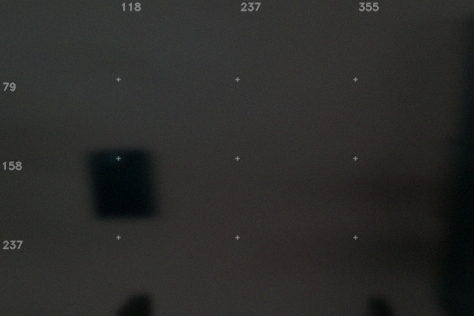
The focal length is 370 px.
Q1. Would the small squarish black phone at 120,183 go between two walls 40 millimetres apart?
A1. no

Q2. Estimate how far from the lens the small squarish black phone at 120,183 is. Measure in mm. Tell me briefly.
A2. Looks like 443 millimetres.

